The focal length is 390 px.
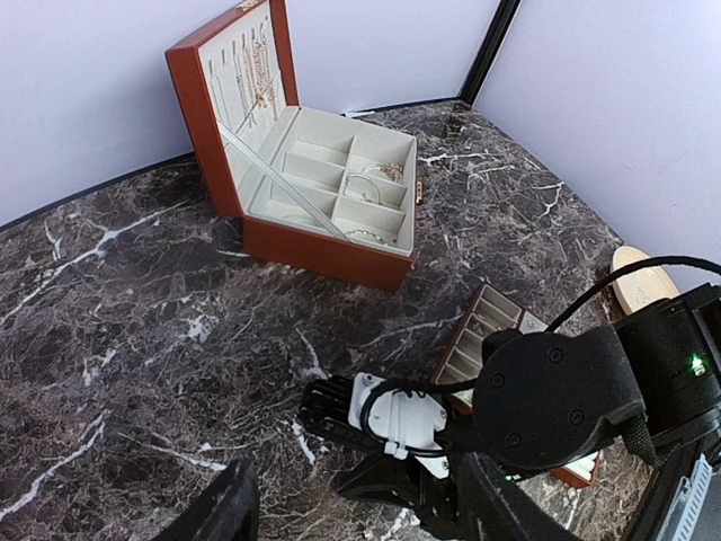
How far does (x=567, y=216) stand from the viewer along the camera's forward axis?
608mm

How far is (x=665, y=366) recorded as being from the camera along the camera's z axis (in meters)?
0.15

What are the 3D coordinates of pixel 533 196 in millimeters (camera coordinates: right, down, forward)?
(319, -132, 616)

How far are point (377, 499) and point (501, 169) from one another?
58.1 centimetres

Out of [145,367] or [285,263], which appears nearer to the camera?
[145,367]

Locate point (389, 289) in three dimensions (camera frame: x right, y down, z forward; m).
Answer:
(0.041, 0.018, 0.416)

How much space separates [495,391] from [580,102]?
759 mm

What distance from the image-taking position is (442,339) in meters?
0.40

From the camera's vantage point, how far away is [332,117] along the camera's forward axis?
50.1 centimetres

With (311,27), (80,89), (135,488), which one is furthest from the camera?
(311,27)

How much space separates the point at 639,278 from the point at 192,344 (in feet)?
2.25

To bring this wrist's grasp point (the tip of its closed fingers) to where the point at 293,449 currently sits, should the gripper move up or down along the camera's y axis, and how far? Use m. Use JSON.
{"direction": "down", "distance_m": 0.094}

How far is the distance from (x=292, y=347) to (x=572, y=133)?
72.3 centimetres

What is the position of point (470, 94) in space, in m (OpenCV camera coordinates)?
(0.286, -0.425, 0.829)

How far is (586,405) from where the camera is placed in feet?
0.41

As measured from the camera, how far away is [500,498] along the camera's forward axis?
6.6cm

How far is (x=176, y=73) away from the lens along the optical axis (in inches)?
9.70

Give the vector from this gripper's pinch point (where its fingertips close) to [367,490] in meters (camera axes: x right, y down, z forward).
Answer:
(0.010, 0.103, 0.156)

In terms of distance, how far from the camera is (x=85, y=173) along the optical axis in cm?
40.5

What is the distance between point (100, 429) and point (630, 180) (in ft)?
3.00

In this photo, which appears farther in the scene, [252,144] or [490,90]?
[490,90]

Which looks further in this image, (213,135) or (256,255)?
(256,255)

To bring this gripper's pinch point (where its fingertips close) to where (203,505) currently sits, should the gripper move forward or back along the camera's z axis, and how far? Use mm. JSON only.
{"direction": "back", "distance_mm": 27}

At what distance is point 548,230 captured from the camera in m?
0.56

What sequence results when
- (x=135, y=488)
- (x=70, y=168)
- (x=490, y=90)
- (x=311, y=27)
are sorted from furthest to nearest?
(x=490, y=90), (x=311, y=27), (x=70, y=168), (x=135, y=488)

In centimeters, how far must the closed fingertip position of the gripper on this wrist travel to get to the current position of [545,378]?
9.2

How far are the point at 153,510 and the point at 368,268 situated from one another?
0.988ft
